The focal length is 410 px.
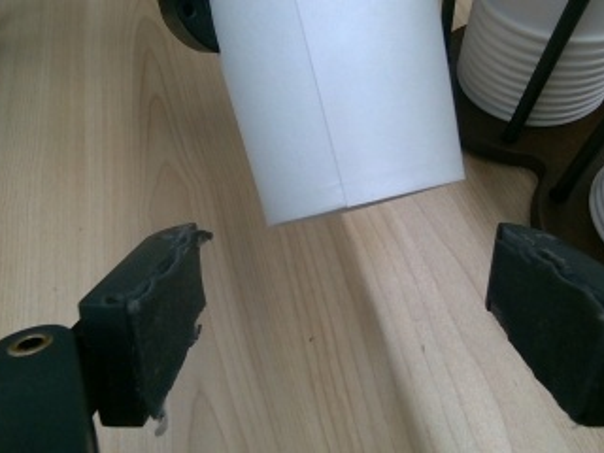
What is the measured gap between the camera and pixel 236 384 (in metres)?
0.171

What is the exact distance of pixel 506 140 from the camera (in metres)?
0.199

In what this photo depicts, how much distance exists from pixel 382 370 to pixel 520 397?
5.3 centimetres

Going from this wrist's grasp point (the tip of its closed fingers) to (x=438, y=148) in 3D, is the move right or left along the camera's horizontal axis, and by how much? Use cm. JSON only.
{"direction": "right", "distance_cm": 2.0}

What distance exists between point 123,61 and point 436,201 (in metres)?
0.233

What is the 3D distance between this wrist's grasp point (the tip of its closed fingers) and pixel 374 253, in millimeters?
83

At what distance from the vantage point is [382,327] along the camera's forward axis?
0.175 meters

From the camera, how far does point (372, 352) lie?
0.171 metres

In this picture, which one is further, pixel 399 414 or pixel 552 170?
pixel 552 170

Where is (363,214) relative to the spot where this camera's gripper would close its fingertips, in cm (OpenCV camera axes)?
(1.9, -1.3, 9.2)

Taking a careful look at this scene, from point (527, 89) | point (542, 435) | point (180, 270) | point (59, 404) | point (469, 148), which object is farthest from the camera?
point (469, 148)

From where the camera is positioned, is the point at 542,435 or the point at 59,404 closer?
the point at 59,404

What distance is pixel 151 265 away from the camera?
0.076m

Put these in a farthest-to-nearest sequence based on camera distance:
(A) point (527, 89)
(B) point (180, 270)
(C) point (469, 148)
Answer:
1. (C) point (469, 148)
2. (A) point (527, 89)
3. (B) point (180, 270)

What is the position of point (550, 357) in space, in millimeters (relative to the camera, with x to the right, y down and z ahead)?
(46, 24, 75)

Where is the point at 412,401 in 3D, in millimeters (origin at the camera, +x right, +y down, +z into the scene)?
(43, 69, 159)

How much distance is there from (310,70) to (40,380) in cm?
7.1

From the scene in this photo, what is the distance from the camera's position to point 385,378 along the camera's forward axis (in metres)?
0.165

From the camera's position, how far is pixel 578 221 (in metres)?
0.175

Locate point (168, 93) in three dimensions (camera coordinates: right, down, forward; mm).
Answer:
(-85, -86, 265)

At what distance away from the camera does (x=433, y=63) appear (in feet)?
0.309

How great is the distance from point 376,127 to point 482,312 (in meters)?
0.120

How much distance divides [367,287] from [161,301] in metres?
0.125

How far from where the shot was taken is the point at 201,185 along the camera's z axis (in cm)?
22.5

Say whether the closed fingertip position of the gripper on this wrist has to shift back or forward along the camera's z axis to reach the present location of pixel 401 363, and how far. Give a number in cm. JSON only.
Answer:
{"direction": "forward", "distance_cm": 5.5}

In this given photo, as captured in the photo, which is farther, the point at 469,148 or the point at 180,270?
the point at 469,148
